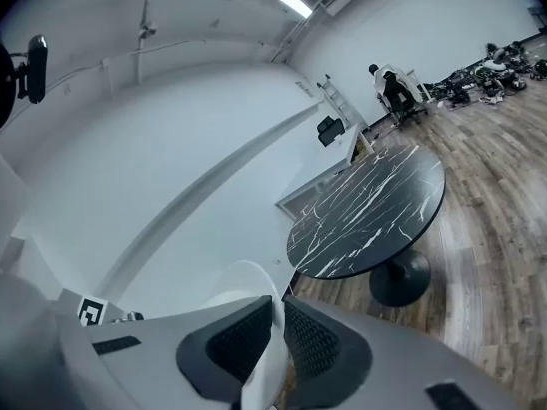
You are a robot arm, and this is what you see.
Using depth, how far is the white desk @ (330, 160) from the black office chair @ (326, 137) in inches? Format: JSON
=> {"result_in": 56.3}
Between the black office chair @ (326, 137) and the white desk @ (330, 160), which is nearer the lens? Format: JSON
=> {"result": "white desk"}
